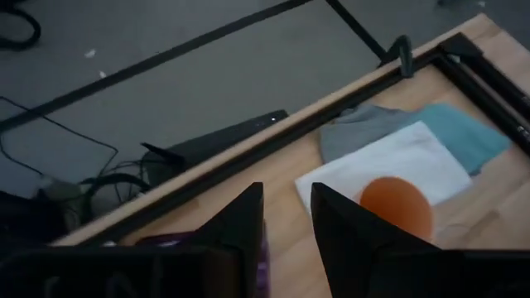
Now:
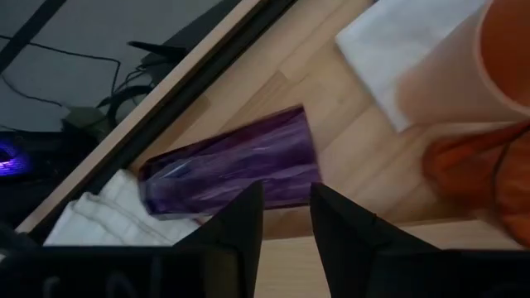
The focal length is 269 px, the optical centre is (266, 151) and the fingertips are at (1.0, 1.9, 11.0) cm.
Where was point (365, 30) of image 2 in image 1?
[314, 180]
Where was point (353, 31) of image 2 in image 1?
[306, 179]
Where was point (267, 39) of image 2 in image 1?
[251, 172]
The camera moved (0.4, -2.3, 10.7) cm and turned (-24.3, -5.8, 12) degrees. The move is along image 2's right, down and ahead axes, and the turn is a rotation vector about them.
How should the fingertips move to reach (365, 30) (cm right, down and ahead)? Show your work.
In image 1: (314, 180)
Lens distortion: small
Corrected for the turn = (314, 180) rotated by (24.3, 5.8, -12) degrees = (339, 48)
Parallax in x = 339 - 365 = -26 px
Pixels from centre = 339 - 266 = 73 px
Depth = (focal length * move right - pixels from centre * move ahead) / parallax = (269 * 0.4 - 73 * 10.7) / (-26) = (107.6 - 781.1) / (-26) = -673.5 / (-26) = 25.9 cm
Right of the camera ~ 9.6 cm
Down from the camera ~ -11.8 cm
Offset = (right, down, depth) - fingertips = (9.6, -11.8, 25.9) - (1.0, 1.9, 11.0) = (8.6, -13.7, 14.9) cm
Is that point where the fingertips would close? no
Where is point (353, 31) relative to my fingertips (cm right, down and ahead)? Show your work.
In image 1: (306, 179)
Lens distortion: small
Corrected for the turn = (306, 179) rotated by (24.3, 5.8, -12) degrees = (330, 49)
Parallax in x = 330 - 353 = -23 px
Pixels from centre = 330 - 266 = 64 px
Depth = (focal length * move right - pixels from centre * move ahead) / parallax = (269 * 0.4 - 64 * 10.7) / (-23) = (107.6 - 684.8) / (-23) = -577.2 / (-23) = 25.1 cm
Right of the camera = (x - centre x) * depth / focal length = (353 - 266) * 25.1 / 269 = 8.1 cm
Down from the camera = (y - centre y) * depth / focal length = (31 - 151) * 25.1 / 269 = -11.2 cm
Offset = (right, down, depth) - fingertips = (8.1, -11.2, 25.1) - (1.0, 1.9, 11.0) = (7.1, -13.1, 14.1) cm
Is that point where the fingertips would close? no
